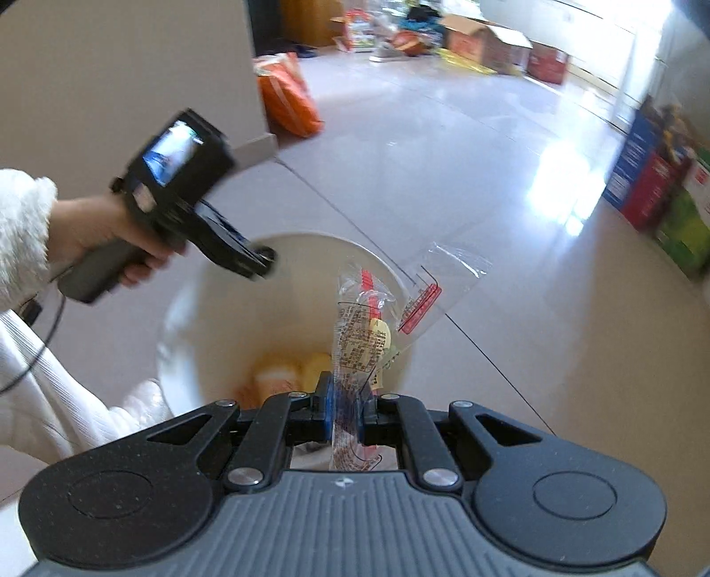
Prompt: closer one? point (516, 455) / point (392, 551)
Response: point (392, 551)

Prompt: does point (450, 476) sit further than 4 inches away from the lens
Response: no

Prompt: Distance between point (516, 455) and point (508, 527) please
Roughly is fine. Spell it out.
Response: one inch

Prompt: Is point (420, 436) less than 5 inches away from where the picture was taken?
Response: yes

